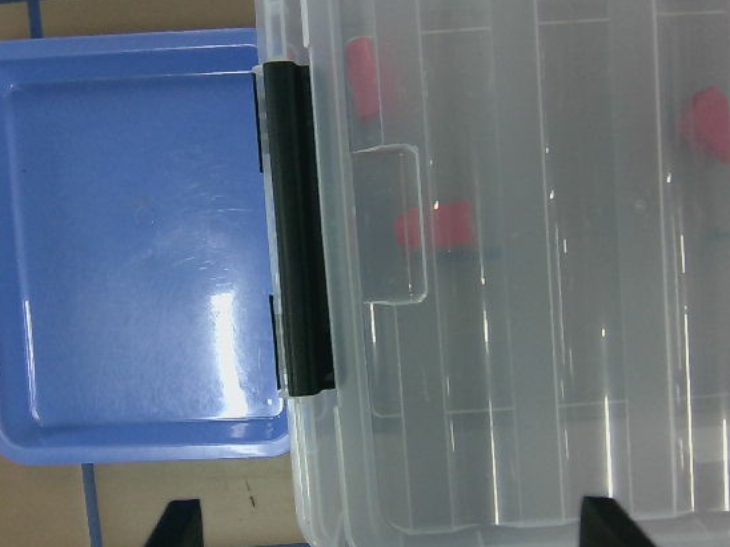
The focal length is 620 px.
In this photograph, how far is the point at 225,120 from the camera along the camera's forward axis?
49.7 cm

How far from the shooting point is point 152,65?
0.486 metres

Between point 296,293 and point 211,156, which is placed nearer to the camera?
point 296,293

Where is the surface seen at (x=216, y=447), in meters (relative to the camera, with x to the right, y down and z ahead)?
(-0.119, 0.140, 0.491)

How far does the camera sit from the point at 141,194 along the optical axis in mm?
499

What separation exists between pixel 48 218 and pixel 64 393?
146 millimetres

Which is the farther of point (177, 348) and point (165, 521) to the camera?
point (177, 348)

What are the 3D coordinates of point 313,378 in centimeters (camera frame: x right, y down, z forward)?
(-2.8, 5.7, 33.4)

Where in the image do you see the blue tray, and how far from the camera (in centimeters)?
(119, 253), 50.1 centimeters

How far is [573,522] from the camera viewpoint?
1.158 feet

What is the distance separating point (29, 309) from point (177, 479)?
188 mm

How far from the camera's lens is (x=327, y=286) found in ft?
1.102

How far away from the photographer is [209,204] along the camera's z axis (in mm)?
500

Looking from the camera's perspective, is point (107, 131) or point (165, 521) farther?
point (107, 131)

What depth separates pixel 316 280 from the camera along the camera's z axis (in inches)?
13.12

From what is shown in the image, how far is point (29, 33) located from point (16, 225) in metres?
0.157

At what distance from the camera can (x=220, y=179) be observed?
499mm

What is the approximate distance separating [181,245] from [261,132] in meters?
0.199
